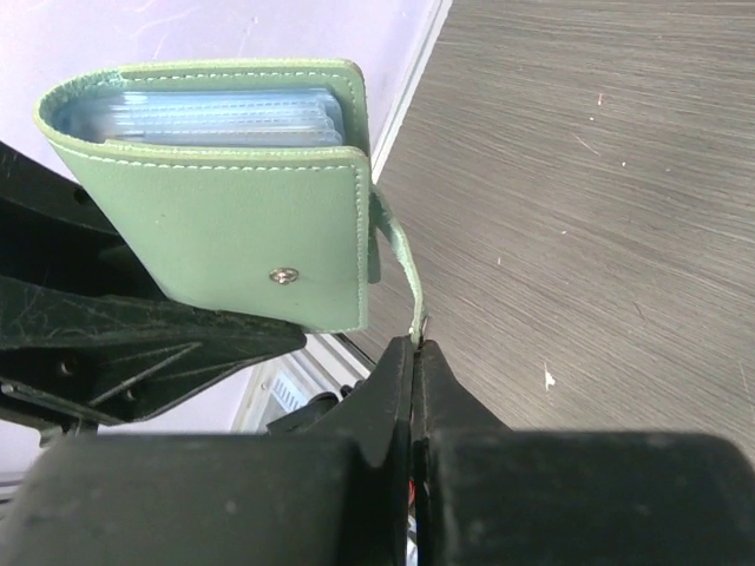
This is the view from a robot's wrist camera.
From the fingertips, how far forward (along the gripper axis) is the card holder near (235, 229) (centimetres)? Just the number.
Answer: 1.9
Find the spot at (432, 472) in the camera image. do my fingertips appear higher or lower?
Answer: higher
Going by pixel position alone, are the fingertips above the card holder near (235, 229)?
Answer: no
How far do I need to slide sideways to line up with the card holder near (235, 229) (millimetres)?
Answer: left by 47
